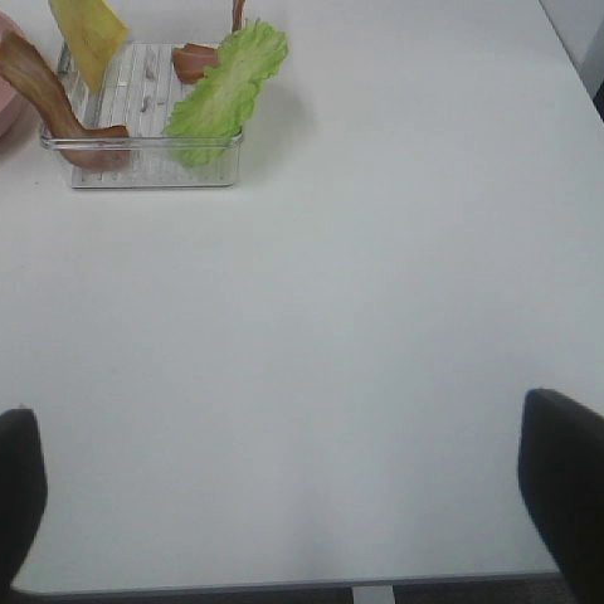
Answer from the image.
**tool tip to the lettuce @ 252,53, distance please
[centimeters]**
36.3

